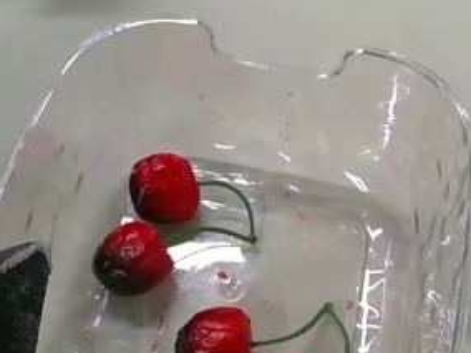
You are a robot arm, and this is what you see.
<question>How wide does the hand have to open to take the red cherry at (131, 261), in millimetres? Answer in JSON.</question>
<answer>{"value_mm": 29}</answer>
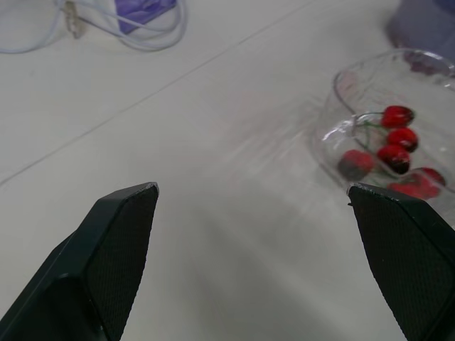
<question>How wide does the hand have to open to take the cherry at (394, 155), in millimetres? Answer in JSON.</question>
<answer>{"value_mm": 30}</answer>
